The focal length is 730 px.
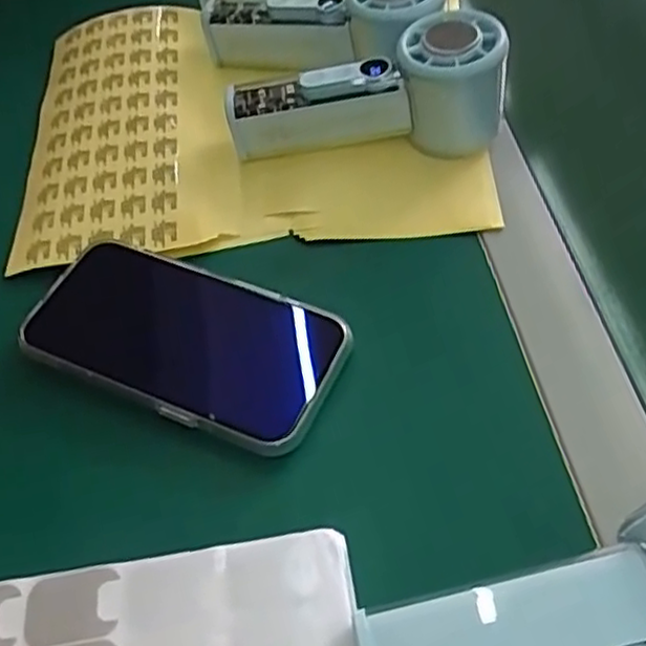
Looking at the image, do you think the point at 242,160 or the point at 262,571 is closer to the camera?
the point at 262,571

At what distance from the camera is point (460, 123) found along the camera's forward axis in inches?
16.23

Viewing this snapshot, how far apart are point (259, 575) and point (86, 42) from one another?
391mm

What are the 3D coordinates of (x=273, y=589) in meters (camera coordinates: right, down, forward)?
(-0.018, 0.098, 0.269)

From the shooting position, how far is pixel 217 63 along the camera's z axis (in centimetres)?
48.7

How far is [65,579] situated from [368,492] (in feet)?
0.472

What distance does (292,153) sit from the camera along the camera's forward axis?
0.427 m

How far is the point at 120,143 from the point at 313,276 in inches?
6.03

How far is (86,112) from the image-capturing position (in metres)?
0.455

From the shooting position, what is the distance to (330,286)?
36.9 centimetres

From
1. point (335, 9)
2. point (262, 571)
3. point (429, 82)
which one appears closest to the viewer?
point (262, 571)

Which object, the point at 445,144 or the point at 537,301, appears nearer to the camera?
the point at 445,144

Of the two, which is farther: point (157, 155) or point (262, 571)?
point (157, 155)

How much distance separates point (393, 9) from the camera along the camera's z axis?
1.395ft

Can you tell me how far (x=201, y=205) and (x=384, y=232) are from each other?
0.102m

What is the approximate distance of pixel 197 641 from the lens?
261 mm

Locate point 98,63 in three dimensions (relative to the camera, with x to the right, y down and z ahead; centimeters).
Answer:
(-14.6, -16.8, 48.0)

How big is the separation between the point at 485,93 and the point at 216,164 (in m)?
0.157

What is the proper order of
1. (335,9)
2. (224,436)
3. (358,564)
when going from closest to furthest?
(224,436)
(358,564)
(335,9)

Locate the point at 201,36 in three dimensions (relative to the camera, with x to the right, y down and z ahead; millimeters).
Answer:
(-80, -190, 490)

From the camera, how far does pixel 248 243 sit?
1.308 feet

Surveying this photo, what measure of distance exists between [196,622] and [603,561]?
145mm

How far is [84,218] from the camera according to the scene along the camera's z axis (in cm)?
40.4
